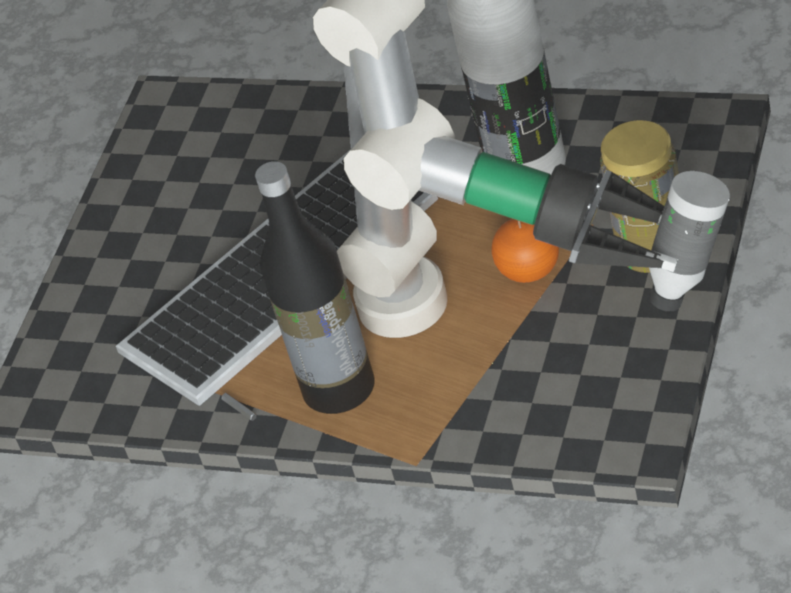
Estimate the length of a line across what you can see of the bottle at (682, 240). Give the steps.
Physical size ≈ 5.2 cm
Opposite edges: (656, 232), (711, 250)
Apparent size = √((711 - 656)² + (250 - 232)²) = 58 px
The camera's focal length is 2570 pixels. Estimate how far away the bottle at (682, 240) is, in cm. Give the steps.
Depth = focal length × physical size / apparent size = 2570 × 5.2 / 58 = 230.4 cm
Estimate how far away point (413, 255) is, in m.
2.587
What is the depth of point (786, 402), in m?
3.435
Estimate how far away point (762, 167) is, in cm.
375.2
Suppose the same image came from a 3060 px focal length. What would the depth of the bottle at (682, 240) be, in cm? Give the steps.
Depth = focal length × physical size / apparent size = 3060 × 5.2 / 58 = 274.3 cm
